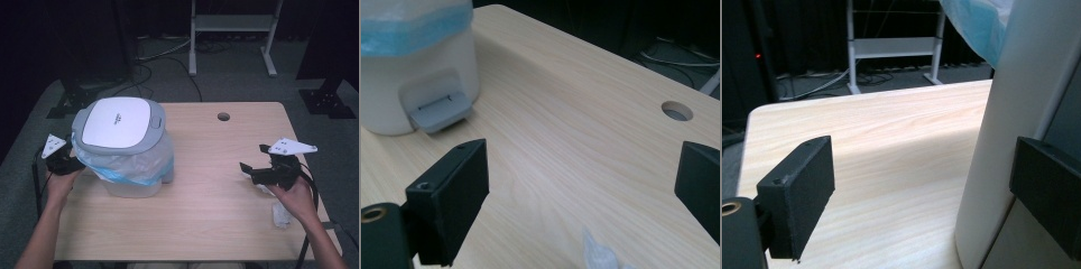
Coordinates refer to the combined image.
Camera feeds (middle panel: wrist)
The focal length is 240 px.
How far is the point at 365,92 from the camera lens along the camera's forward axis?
0.265 meters

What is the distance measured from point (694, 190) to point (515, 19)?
23.99 inches

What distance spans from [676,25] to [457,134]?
7.425ft

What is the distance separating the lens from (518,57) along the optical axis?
467 mm

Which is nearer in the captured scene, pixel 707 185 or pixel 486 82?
pixel 707 185

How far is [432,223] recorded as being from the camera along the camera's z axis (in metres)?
0.066

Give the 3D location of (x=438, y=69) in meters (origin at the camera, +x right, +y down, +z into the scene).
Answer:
(-0.117, -0.076, 0.292)

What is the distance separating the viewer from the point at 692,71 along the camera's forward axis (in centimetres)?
177.8

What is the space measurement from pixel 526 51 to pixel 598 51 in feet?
0.486

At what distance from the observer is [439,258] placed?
0.227 feet

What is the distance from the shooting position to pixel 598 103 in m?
0.373

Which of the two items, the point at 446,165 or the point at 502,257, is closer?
the point at 446,165

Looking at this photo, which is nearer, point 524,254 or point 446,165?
point 446,165

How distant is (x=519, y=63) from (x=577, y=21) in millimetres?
1396

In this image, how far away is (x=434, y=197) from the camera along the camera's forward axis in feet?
0.210

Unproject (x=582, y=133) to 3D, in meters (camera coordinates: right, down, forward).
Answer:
(0.057, -0.002, 0.327)

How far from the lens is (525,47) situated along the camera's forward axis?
495 mm
